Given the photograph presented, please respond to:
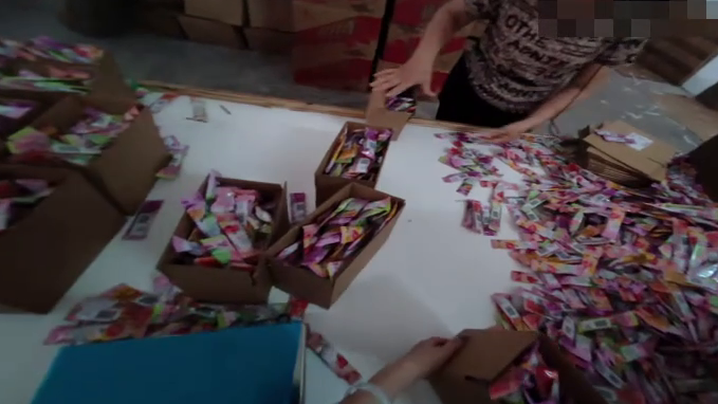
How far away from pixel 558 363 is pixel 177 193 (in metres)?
0.822

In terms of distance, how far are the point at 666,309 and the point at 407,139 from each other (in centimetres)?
85.7

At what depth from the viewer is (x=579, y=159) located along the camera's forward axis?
1.043m

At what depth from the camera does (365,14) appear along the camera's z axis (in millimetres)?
1706

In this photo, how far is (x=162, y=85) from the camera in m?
1.045

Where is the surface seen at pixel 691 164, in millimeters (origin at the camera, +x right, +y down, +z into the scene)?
(1373, -198, 1122)

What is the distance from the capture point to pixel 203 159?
0.913 metres

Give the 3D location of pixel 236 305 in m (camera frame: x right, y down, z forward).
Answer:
(-0.206, 0.236, 0.667)

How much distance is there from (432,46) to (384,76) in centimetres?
16.5

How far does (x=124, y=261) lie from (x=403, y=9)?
1915 mm

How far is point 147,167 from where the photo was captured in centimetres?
78.8

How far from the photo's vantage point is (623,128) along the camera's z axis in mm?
1052

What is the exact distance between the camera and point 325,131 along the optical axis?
42.57 inches

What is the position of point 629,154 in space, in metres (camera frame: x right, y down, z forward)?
(0.877, -0.199, 0.919)

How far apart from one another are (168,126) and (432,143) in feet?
2.428

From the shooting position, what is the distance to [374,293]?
28.61 inches

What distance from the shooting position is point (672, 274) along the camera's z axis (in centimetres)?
62.4

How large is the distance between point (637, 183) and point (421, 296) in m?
0.820
